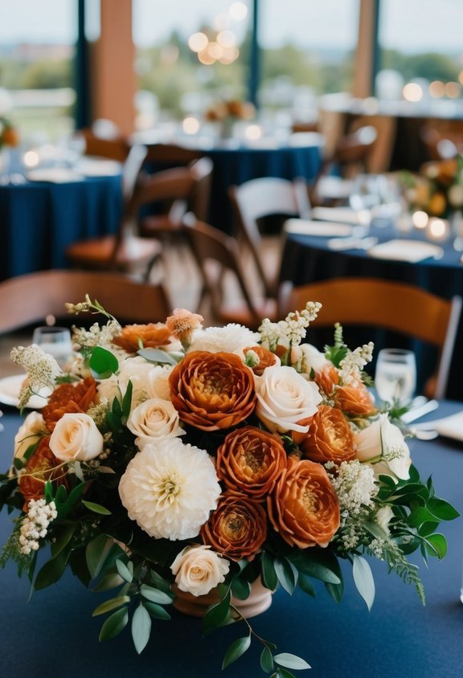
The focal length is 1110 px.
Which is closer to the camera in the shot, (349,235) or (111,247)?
(349,235)

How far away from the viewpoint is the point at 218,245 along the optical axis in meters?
3.90

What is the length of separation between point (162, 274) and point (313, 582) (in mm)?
5849

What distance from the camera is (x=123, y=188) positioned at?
616 centimetres

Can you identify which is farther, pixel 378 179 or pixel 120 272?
pixel 120 272

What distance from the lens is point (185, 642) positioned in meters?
1.39

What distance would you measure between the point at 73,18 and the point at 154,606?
9168 millimetres

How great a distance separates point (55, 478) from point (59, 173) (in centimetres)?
486

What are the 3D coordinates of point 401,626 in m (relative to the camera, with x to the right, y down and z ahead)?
(0.22, 0.38, 1.46)

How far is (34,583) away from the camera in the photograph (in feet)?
4.15

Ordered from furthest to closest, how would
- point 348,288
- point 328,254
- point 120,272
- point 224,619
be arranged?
point 120,272 → point 328,254 → point 348,288 → point 224,619

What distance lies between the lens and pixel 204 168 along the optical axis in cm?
573

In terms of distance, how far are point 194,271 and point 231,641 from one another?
20.7 feet

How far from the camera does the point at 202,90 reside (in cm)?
1131

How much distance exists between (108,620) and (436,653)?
0.44 m

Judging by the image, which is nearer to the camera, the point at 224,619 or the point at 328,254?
the point at 224,619

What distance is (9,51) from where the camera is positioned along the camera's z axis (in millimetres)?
9737

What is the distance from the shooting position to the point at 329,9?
11.6 m

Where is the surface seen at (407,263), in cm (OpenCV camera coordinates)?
(64, -28, 406)

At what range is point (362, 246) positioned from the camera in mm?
4313

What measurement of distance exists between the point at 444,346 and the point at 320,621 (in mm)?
1380

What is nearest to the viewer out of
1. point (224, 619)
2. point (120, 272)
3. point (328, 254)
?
point (224, 619)

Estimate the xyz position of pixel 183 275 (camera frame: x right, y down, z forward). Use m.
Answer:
(-0.32, -0.43, 7.57)
